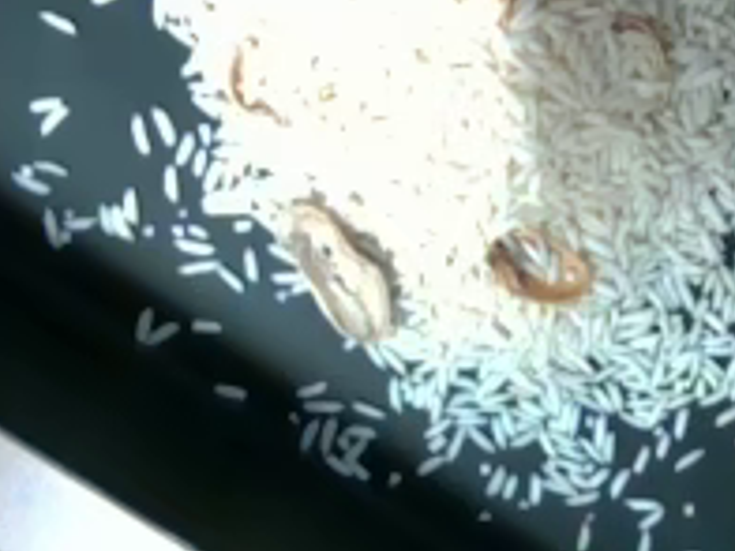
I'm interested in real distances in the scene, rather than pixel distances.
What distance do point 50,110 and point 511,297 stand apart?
0.09 m

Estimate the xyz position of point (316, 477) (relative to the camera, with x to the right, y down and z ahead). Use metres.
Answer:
(-0.009, 0.038, 0.230)

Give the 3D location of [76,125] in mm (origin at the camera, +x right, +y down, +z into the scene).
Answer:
(-49, -25, 225)

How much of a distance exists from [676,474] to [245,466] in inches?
3.15

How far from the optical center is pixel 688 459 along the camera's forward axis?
22.3 cm

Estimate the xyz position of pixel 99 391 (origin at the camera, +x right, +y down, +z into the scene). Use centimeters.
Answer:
(-4.6, 2.1, 22.2)

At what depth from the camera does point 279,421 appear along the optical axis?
0.757ft

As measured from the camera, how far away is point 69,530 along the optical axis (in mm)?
242

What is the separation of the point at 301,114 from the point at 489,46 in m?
0.03

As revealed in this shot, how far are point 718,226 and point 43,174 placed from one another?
0.12m

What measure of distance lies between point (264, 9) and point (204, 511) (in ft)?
0.28

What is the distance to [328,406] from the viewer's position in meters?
0.23

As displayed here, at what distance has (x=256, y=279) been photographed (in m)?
0.23

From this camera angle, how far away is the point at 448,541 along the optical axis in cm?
23.1

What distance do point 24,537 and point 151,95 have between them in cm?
8.9

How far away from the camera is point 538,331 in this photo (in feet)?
0.72

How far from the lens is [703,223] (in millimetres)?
214

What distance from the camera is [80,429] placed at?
0.21 metres
